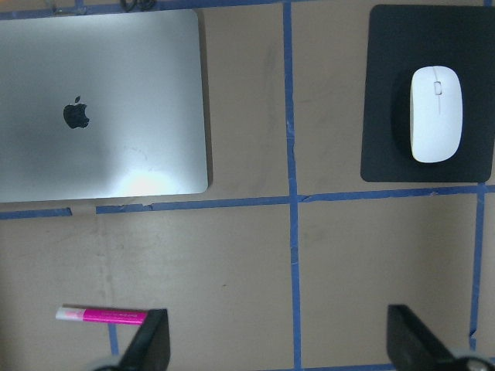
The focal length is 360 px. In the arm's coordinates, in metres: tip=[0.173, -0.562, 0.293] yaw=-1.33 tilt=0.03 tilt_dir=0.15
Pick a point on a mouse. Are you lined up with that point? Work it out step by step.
Mouse: pixel (435, 110)
Going straight down, the gripper lands at: (258, 211)
Gap right in the image ≈ 0.206 m
Gap up in the image ≈ 0.117 m
Image right, in the arm's axes = (cos(yaw), sin(yaw)) = (cos(-1.33), sin(-1.33)) = (0.238, -0.971)
Image up, in the arm's axes = (-sin(yaw), cos(yaw)) = (0.971, 0.238)
Move = gap right × image right + gap up × image up = 0.206 × (0.238, -0.971) + 0.117 × (0.971, 0.238) = (0.163, -0.172) m
Goal = tip + move = (0.173, -0.562) + (0.163, -0.172) = (0.336, -0.734) m
Distance to move = √(0.163² + (-0.172)²) = 0.237 m
Lined up (within 0.02 m)? 0.237 ≥ 0.02, so no
